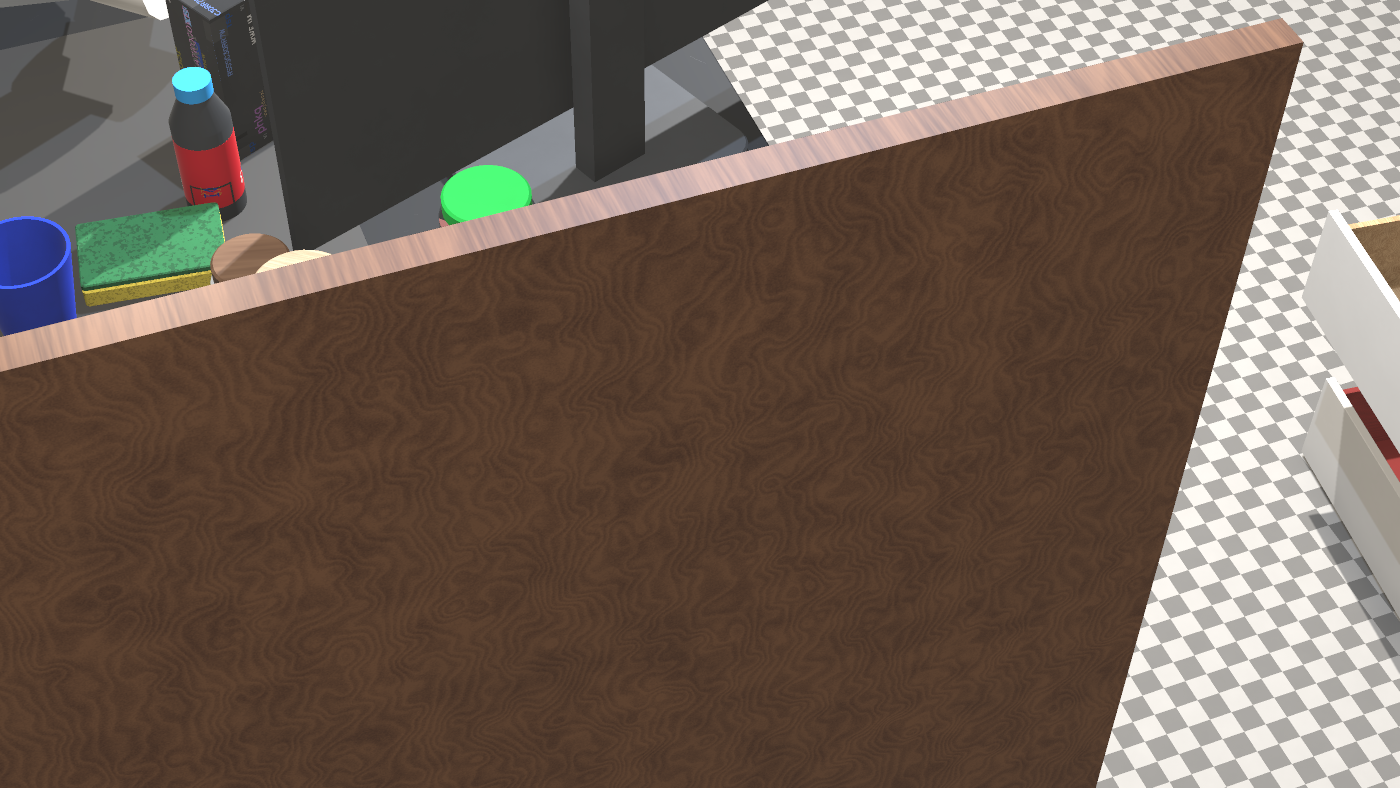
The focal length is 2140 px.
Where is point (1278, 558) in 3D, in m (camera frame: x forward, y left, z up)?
(2.735, -0.738, -0.210)

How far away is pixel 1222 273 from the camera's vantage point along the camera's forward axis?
115.5 cm

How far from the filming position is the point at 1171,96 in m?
1.036

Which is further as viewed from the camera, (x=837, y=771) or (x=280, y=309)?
(x=837, y=771)

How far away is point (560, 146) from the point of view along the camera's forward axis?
1.812 metres

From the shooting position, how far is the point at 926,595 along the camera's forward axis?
50.24 inches

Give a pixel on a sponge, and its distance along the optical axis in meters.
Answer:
(148, 253), 1.699 meters

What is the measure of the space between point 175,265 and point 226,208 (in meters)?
0.084

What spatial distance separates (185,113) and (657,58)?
0.388 metres

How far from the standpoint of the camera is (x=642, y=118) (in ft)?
5.828

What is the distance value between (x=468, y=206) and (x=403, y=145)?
11.1 centimetres

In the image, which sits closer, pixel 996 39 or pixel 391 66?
pixel 391 66

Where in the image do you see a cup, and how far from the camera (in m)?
[29, 263], 1.663 m

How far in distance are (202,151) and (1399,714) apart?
162.2cm

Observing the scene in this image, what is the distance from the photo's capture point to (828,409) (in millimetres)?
1112

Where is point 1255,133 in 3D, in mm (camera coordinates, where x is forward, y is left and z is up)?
(1080, -280, 131)

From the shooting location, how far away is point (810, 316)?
1.053 meters

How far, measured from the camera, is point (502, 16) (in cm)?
162.7

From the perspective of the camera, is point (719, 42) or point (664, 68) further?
point (719, 42)
